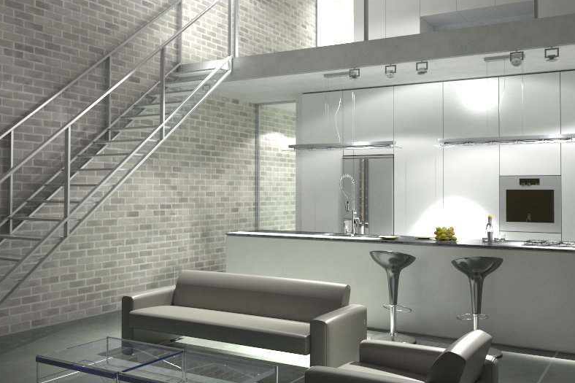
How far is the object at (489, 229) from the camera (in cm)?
702.4
